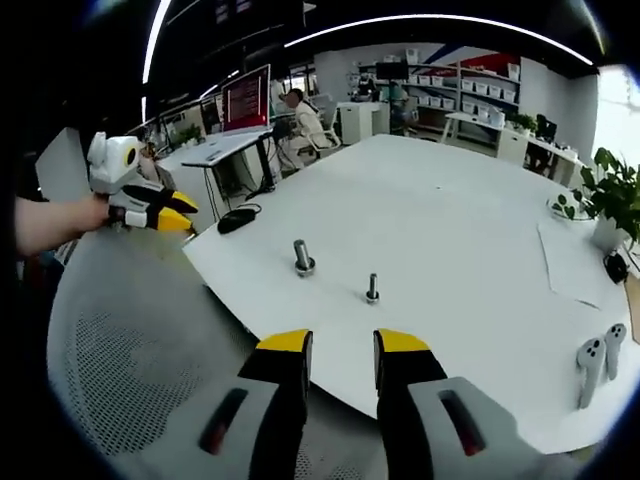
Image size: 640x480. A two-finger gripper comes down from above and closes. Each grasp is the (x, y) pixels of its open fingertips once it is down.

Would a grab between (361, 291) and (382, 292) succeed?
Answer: Yes

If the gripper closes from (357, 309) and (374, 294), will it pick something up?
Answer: No

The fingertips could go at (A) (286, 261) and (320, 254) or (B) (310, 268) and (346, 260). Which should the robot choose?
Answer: A

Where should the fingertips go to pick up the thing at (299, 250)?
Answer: [[289, 261], [315, 252]]

